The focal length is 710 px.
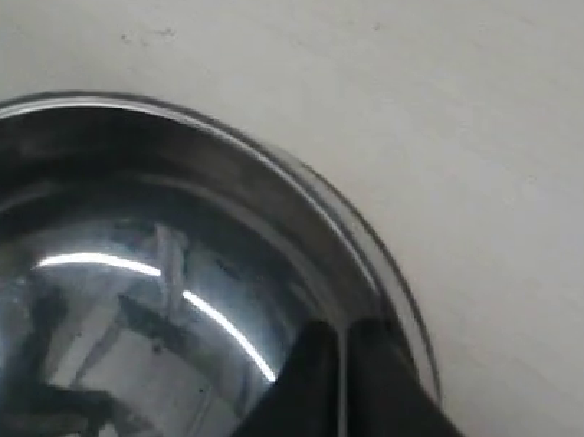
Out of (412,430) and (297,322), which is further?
(297,322)

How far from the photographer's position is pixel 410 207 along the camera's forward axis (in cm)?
20.9

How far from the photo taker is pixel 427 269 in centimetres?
20.5

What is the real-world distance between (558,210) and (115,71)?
148 mm

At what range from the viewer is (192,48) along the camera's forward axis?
23.4 cm

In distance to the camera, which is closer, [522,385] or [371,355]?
[371,355]

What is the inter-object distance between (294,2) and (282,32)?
0.01m

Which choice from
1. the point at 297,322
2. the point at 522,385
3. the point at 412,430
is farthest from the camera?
the point at 522,385

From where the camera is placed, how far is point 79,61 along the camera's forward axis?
24.4cm

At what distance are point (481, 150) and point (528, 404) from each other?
0.07 metres

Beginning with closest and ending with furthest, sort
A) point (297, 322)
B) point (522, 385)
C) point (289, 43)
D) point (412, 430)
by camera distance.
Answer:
point (412, 430) → point (297, 322) → point (522, 385) → point (289, 43)

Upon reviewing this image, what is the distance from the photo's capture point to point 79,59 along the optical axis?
0.24 metres

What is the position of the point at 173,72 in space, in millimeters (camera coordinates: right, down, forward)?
(-39, -48, 234)

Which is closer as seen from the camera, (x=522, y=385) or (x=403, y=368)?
(x=403, y=368)

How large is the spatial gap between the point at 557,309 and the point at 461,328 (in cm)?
2.7

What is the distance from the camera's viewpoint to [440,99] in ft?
0.69

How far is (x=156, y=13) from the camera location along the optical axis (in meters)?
0.24

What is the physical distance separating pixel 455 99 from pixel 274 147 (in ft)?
0.19

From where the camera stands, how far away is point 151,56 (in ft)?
0.78

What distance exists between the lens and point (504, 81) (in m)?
0.21

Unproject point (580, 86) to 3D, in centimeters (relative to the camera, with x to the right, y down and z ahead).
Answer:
(8.4, -3.8, 20.0)

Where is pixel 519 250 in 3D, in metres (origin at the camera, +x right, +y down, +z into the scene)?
(0.065, 0.009, 0.199)

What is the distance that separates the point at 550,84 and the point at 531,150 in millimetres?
21
